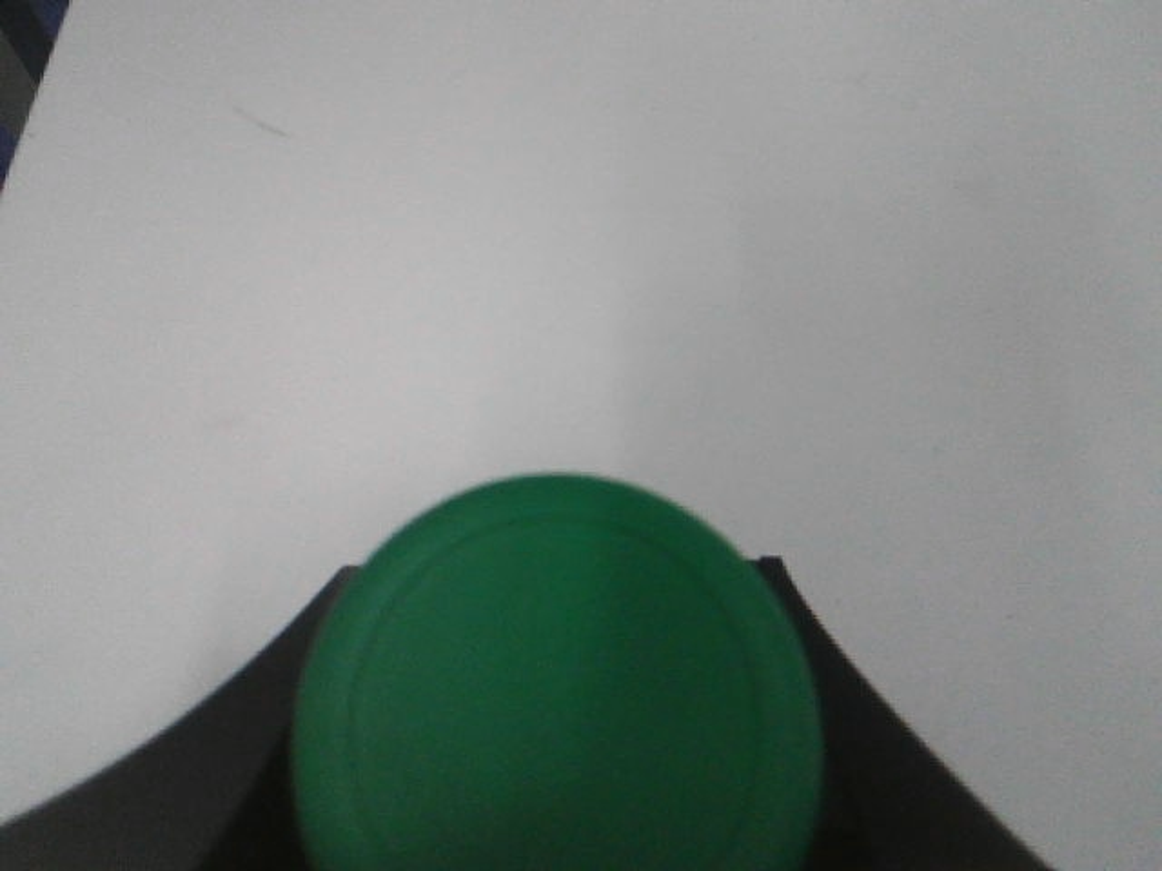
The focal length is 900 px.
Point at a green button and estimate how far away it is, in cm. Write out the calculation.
Location: (563, 708)
Edges: (304, 673), (808, 673)
Size in the image = 808 - 304 = 504 px
True size: about 4.2 cm
Depth = focal length * true size / size in the image = 900 * 4.2 / 504 = 7.5 cm
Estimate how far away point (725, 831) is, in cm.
6.8
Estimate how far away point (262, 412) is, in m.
0.161
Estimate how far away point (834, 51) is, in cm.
19.8
